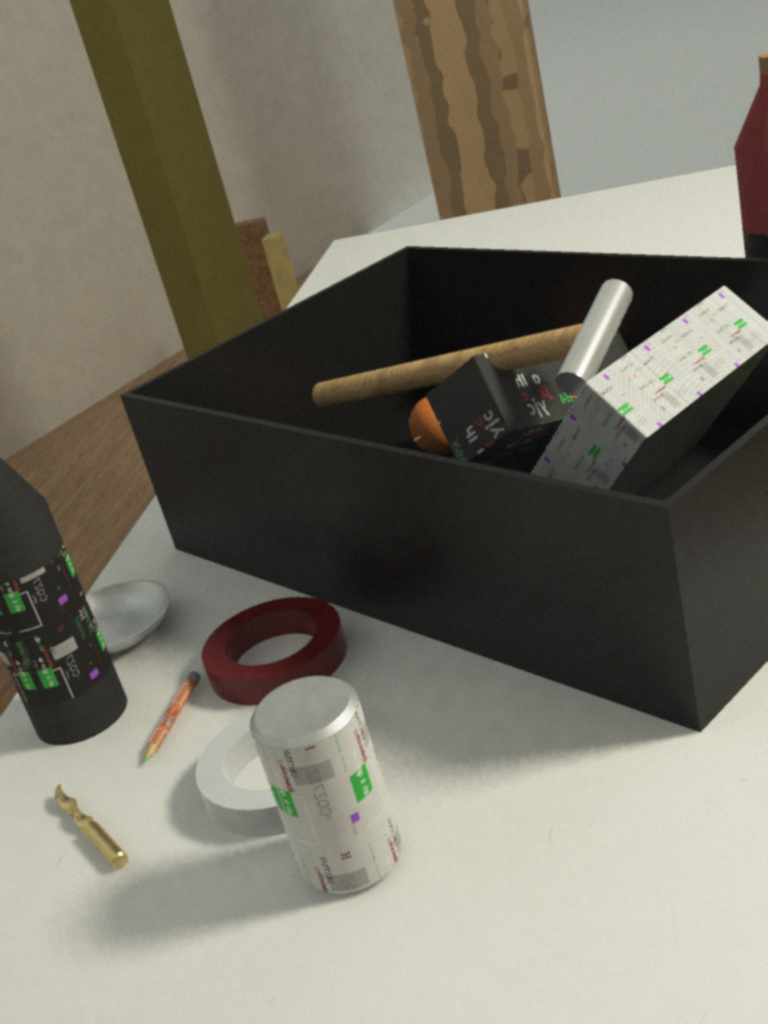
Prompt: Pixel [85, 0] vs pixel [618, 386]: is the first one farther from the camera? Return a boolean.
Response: True

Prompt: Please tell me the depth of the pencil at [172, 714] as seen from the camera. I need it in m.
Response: Approximately 0.940 meters.

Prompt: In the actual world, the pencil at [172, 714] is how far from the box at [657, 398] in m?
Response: Approximately 0.447 meters.

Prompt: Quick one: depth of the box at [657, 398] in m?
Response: Approximately 0.931 meters.

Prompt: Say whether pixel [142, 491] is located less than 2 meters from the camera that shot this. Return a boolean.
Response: False

